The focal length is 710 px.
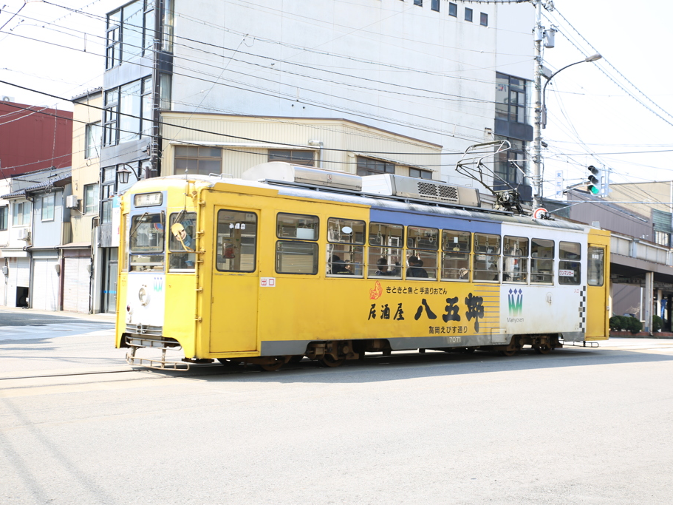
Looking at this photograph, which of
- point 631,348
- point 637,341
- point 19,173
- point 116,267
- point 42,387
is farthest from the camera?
point 19,173

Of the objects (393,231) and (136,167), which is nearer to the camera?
(393,231)

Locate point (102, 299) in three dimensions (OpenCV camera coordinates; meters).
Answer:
(-10.32, 2.05, 31.60)

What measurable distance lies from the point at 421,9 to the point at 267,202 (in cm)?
3065

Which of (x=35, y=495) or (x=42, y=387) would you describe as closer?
(x=35, y=495)

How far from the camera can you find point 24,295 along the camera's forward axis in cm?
3854

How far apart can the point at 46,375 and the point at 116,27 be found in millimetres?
24198

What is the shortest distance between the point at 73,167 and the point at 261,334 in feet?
86.5

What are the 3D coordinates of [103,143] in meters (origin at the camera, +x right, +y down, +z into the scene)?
(-10.43, -4.85, 32.02)

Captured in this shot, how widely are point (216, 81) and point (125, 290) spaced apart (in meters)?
20.8

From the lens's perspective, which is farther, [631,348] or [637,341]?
[637,341]

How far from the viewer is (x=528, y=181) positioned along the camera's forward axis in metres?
43.4

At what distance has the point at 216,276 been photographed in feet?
35.7

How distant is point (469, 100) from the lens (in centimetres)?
4062

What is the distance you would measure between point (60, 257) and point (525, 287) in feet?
83.8

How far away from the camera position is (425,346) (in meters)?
13.7

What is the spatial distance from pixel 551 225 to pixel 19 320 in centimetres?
1867

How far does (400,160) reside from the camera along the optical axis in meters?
32.5

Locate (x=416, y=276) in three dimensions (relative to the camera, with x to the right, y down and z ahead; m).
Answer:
(1.52, 0.45, 13.54)

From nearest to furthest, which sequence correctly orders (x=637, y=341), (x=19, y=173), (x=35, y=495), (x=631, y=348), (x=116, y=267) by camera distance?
1. (x=35, y=495)
2. (x=631, y=348)
3. (x=637, y=341)
4. (x=116, y=267)
5. (x=19, y=173)

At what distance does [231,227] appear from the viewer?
1111 cm

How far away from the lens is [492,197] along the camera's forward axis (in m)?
38.3

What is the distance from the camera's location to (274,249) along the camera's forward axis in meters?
11.5
